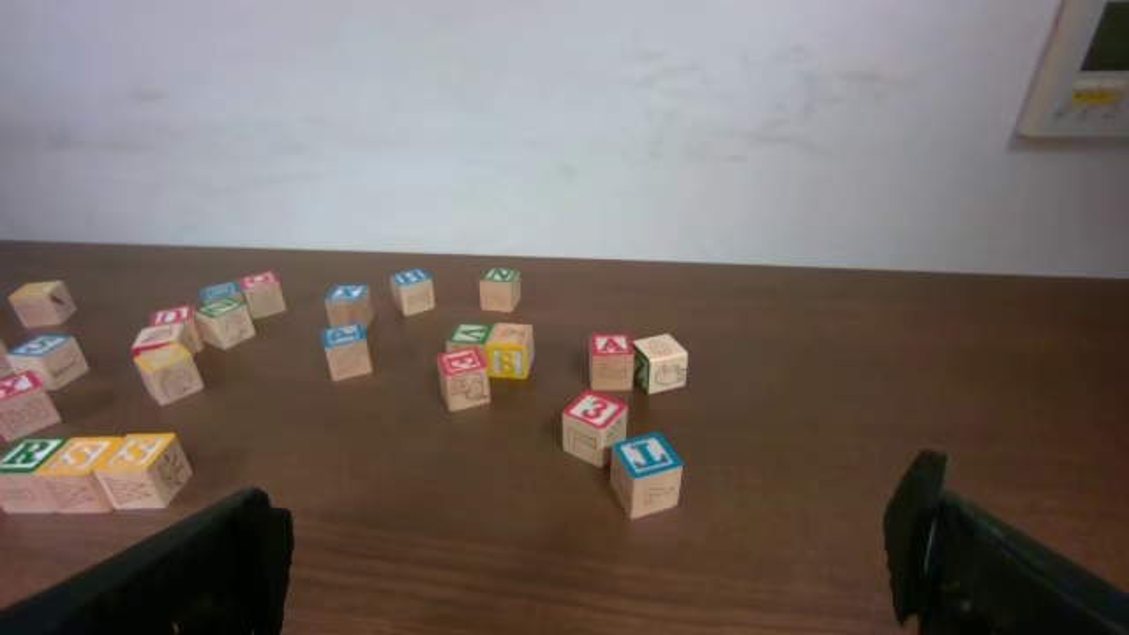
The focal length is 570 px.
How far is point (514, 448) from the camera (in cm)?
36.9
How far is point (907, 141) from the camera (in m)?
0.540
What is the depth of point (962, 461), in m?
0.354
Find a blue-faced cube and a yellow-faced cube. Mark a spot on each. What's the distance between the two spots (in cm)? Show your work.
Blue-faced cube: at (644, 459), depth ≈ 31.5 cm
Yellow-faced cube: at (143, 475), depth ≈ 31.4 cm
Difference across the image ≈ 27.7 cm
Depth difference = 31.5 − 31.4 = 0.1 cm
Total distance = √(difference across the image² + depth difference²) = √(27.7² + 0.1²) = 27.7 cm
